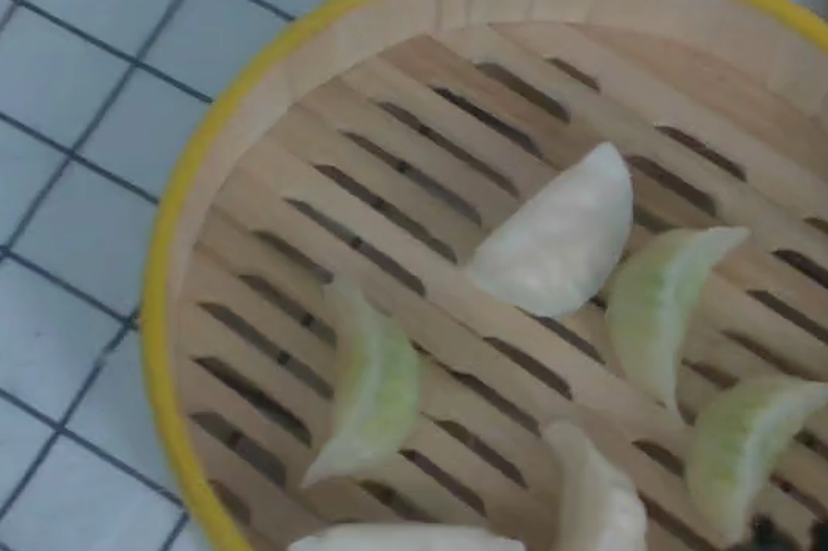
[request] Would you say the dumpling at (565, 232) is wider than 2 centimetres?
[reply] Yes
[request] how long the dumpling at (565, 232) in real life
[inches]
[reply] 2.0
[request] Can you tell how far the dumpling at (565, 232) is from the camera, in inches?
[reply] 16.0
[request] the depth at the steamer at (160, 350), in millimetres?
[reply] 369
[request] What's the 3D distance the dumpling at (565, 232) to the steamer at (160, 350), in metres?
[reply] 0.125
